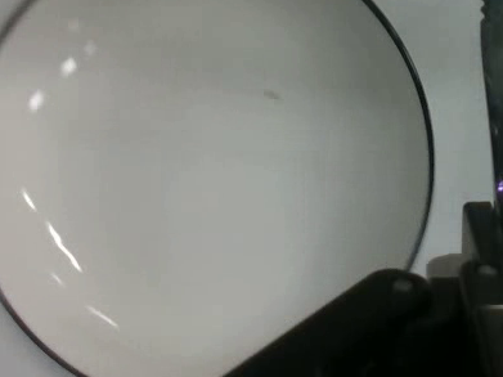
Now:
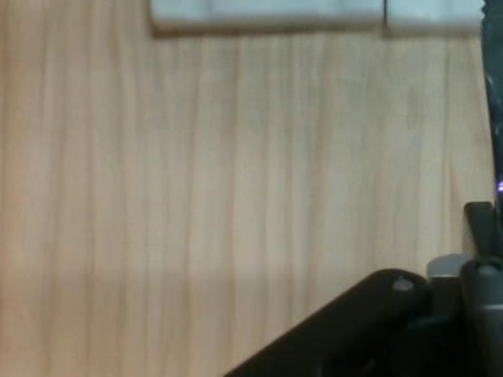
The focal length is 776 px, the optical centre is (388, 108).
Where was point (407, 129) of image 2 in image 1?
out of view
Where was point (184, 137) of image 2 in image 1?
out of view
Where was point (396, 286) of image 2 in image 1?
on the gripper
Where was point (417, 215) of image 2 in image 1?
out of view
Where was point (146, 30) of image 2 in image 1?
out of view
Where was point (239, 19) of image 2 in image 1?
out of view
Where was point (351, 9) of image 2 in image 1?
out of view
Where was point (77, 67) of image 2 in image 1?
out of view
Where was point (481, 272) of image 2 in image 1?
on the gripper
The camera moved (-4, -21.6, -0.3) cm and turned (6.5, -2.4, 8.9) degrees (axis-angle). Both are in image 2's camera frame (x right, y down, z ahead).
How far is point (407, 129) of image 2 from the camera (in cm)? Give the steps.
Match in image 1: out of view, so can't triangulate
Estimated depth ≈ 36.0 cm
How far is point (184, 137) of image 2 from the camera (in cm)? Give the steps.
Match in image 1: out of view, so can't triangulate
Estimated depth ≈ 36.9 cm
